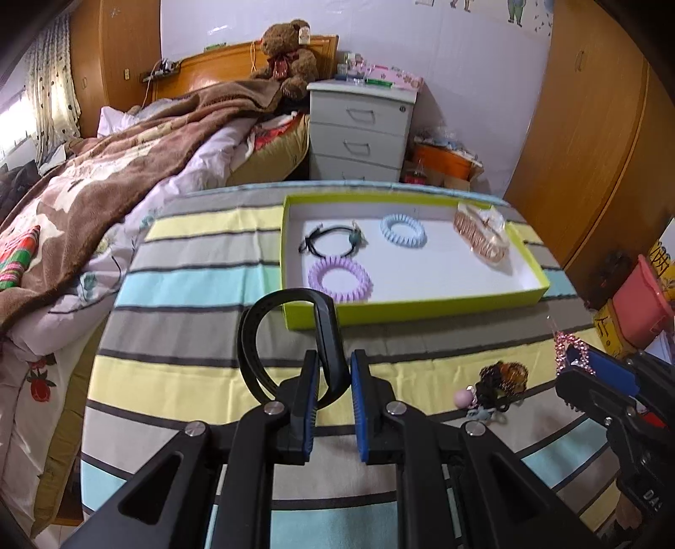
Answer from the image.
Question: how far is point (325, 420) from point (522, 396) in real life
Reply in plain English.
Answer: Point (522, 396) and point (325, 420) are 6.9 in apart.

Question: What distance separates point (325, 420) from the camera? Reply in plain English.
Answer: The distance between the camera and point (325, 420) comes out to 6.4 in.

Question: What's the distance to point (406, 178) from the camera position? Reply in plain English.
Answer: Along the camera's viewing axis, point (406, 178) is 41.2 in out.

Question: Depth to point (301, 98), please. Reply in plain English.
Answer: From the lens, point (301, 98) is about 33.1 in away.

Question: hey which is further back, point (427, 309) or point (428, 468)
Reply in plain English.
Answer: In terms of distance to the camera, between point (427, 309) and point (428, 468) the larger belongs to point (427, 309).

